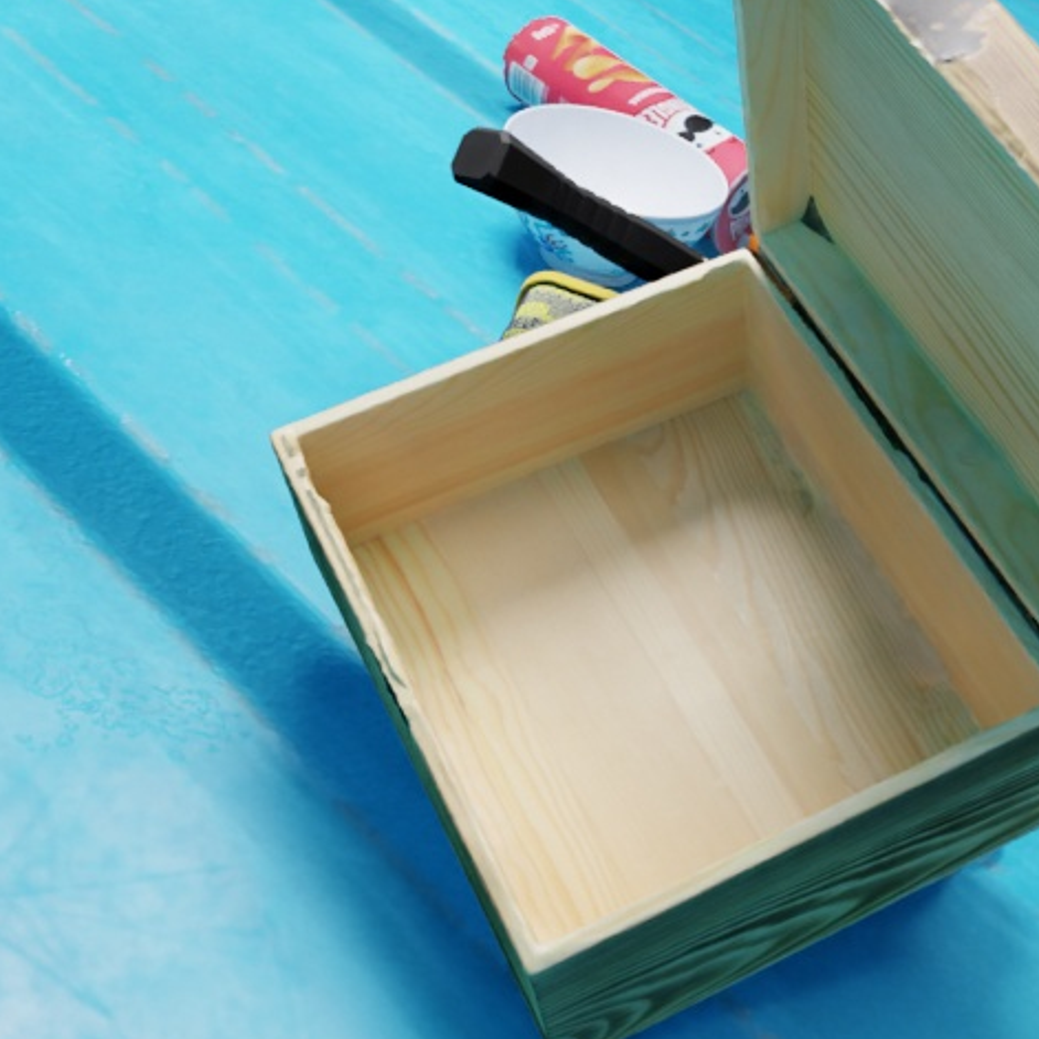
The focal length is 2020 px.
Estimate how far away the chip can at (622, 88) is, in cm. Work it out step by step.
Edge pixels: (506, 45), (750, 228)
Real size parallel to the image plane ≈ 21.2 cm
Size in pixels = √((750 − 506)² + (228 − 45)²) = 305 px
Depth = focal length × real size ÷ size in pixels = 2020 × 21.2 ÷ 305 = 140.4 cm
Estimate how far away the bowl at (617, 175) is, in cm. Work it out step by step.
Edge pixels: (504, 123), (729, 193)
Real size parallel to the image plane ≈ 14.9 cm
Size in pixels = √((729 − 504)² + (193 − 123)²) = 236 px
Depth = focal length × real size ÷ size in pixels = 2020 × 14.9 ÷ 236 = 127.5 cm
